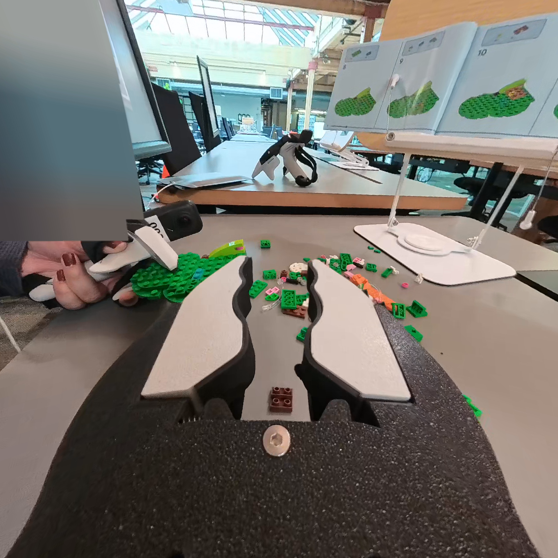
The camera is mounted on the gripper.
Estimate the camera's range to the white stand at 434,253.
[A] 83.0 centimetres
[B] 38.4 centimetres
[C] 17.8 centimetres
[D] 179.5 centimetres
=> [B]
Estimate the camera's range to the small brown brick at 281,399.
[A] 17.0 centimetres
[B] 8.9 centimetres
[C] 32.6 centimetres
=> [A]
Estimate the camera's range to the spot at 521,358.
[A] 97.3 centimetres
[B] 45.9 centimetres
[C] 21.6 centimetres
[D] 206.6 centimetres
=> [C]
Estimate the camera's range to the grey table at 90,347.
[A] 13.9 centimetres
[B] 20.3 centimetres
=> [B]
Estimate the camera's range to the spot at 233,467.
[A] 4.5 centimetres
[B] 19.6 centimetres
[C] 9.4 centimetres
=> [A]
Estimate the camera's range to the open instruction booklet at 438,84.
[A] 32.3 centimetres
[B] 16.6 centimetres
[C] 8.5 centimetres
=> [A]
